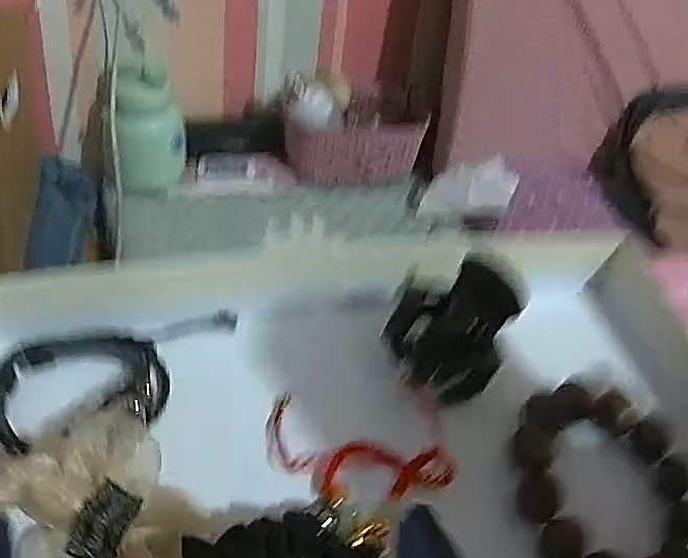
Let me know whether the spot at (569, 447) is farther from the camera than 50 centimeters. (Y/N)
N
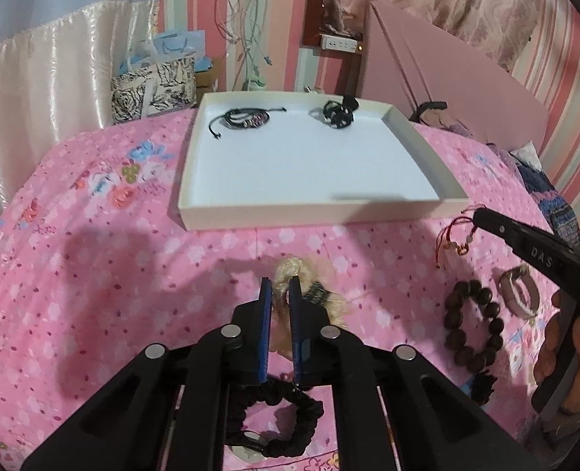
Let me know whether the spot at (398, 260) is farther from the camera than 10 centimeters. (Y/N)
Y
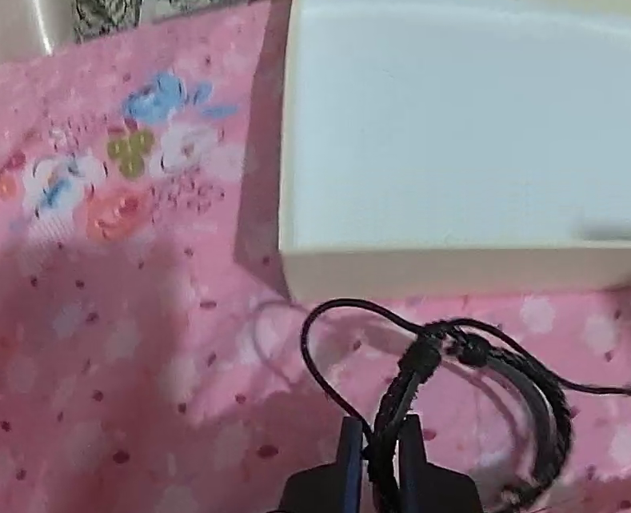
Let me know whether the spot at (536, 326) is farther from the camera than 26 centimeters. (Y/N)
N
